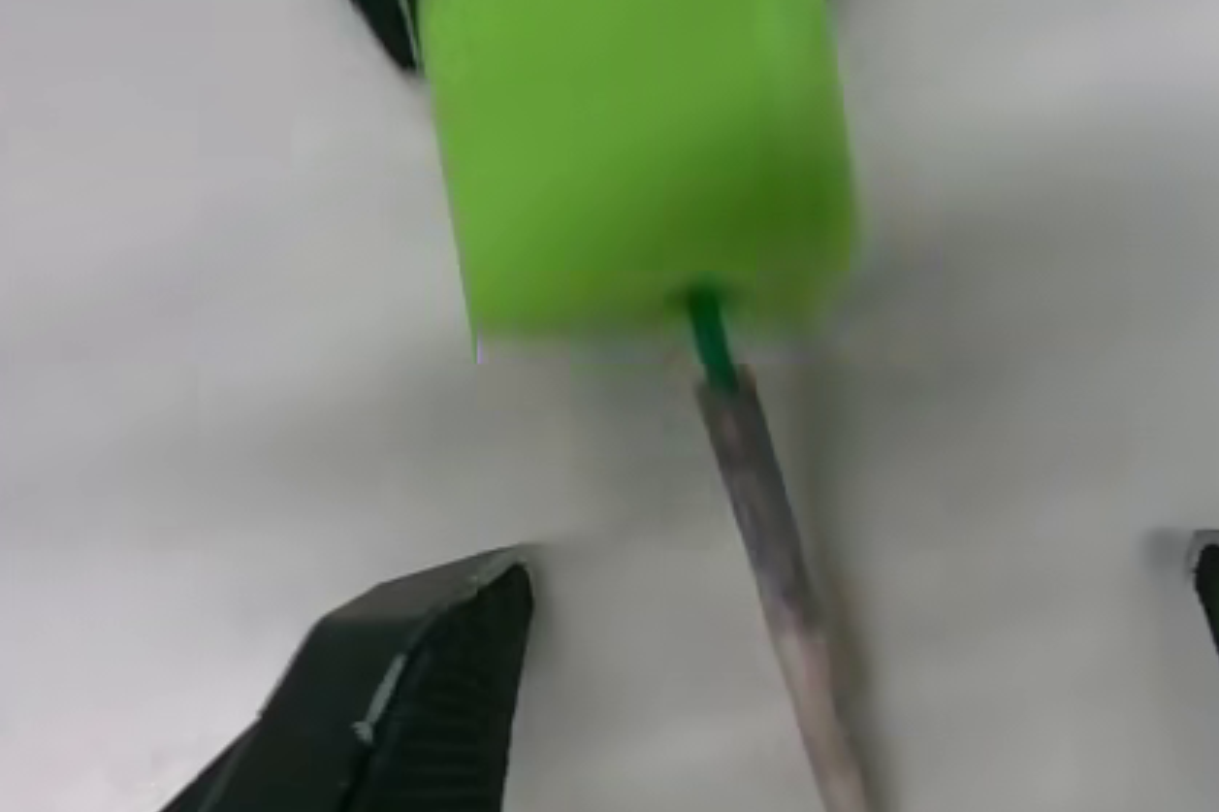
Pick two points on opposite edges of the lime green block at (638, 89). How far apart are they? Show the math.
Real size ≈ 2.9 cm
Endpoints: (438, 124), (833, 55)
Apparent size = √((833 − 438)² + (124 − 55)²) = 401 px
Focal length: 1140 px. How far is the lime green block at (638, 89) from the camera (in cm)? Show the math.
Distance from the camera = focal length × real size / apparent size = 1140 × 2.9 / 401 = 8.2 cm
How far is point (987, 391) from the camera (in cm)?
10.7
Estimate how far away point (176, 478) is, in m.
0.100
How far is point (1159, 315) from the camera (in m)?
0.110
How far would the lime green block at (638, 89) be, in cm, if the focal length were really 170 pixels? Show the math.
Distance from the camera = focal length × real size / apparent size = 170 × 2.9 / 401 = 1.2 cm
